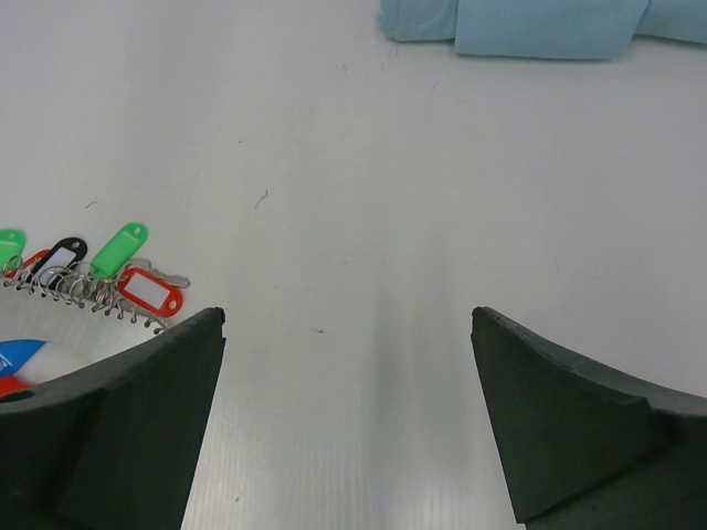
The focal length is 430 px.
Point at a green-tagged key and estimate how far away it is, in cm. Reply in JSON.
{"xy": [130, 236], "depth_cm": 31.4}
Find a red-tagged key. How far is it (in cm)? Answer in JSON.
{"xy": [138, 284], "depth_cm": 30.0}
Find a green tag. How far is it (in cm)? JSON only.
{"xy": [13, 240], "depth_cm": 31.9}
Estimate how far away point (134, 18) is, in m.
0.401
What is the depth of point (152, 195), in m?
0.327
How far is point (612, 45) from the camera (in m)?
0.335
